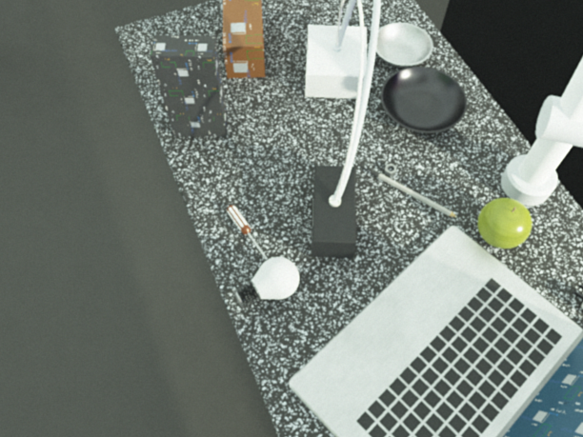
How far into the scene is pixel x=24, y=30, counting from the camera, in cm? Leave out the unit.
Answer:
225
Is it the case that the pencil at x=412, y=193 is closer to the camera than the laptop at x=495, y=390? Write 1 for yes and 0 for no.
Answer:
0
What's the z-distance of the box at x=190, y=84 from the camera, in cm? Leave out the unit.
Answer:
76
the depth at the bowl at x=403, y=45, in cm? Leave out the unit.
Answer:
96
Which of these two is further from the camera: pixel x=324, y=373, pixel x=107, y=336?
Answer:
pixel x=107, y=336
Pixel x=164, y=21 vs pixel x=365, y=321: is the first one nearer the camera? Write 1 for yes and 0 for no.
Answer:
0
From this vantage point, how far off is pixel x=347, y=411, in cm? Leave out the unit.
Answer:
66
